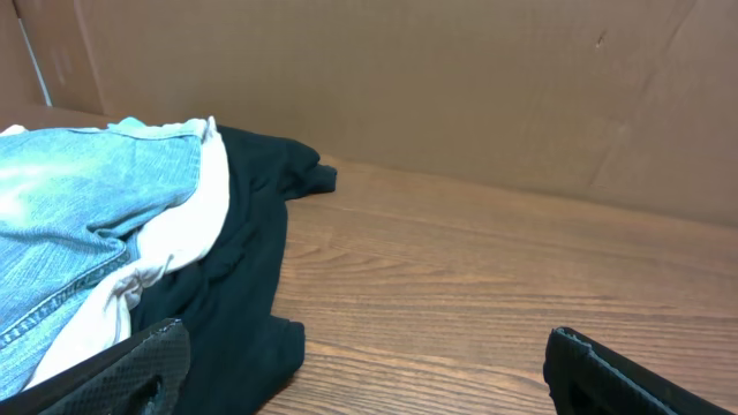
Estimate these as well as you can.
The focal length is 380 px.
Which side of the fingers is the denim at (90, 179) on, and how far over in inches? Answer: 10.2 left
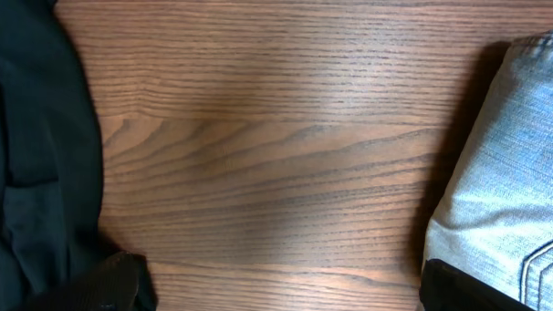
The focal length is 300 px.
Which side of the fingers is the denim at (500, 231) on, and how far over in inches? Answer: 5.3 right
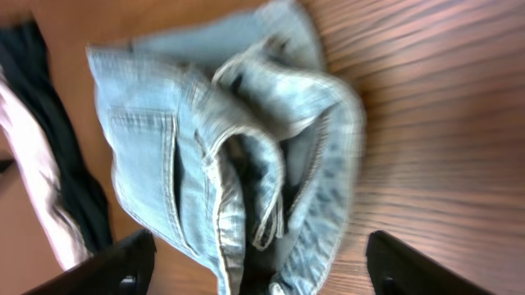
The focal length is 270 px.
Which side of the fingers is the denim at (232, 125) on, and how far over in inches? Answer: 0.7 left
